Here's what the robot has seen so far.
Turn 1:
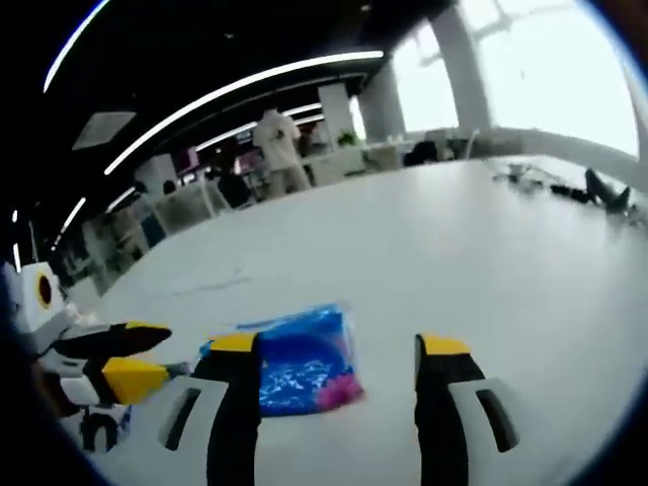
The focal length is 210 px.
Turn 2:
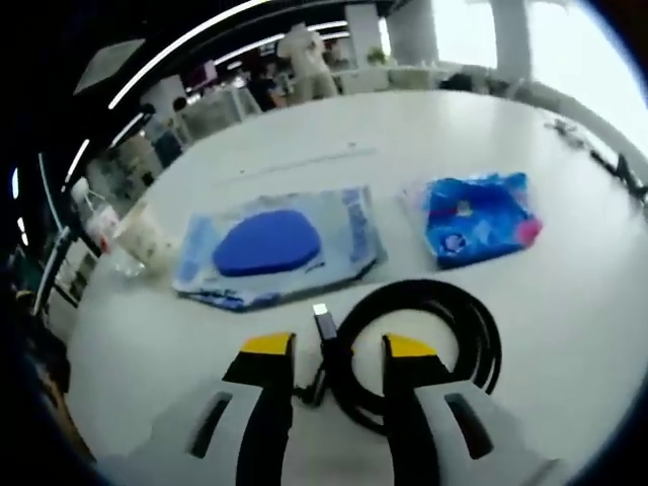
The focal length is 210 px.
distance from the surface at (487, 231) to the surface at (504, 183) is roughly 0.06 meters
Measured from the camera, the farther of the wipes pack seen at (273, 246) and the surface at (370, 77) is the surface at (370, 77).
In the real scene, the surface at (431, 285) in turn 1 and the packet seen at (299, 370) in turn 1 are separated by 0.16 meters, point to point.
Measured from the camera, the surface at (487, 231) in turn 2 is 0.15 meters away.
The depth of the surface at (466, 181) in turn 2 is 0.16 meters.
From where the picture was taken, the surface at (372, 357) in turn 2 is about 0.12 meters away.
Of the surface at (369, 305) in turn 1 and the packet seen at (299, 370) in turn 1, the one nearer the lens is the packet seen at (299, 370) in turn 1.
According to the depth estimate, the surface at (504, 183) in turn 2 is 0.16 meters from the camera.
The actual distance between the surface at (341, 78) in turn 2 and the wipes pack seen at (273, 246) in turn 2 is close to 2.82 meters.
